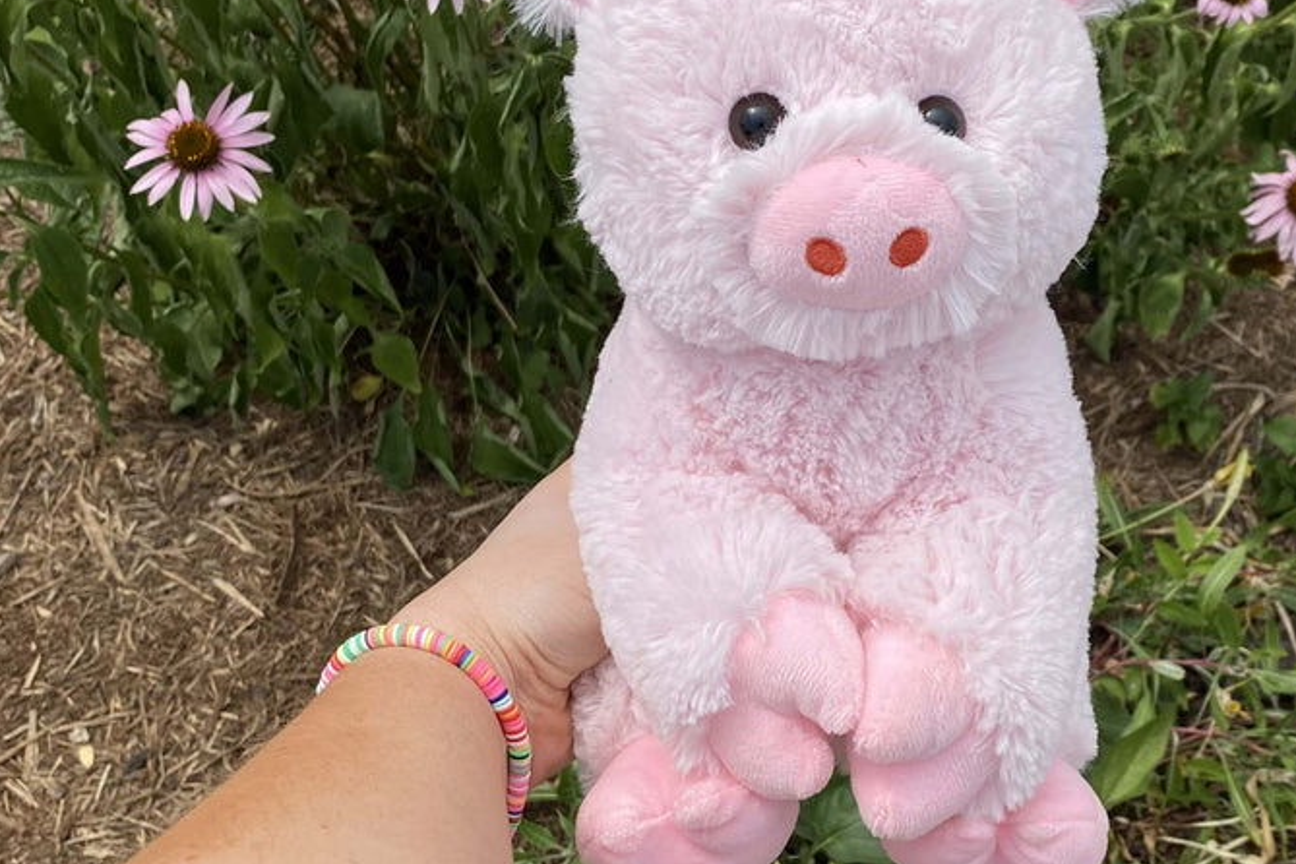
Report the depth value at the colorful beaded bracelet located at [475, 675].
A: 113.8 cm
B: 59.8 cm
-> B
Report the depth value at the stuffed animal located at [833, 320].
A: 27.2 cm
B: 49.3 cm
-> B
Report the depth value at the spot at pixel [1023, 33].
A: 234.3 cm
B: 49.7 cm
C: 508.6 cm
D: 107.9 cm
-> B
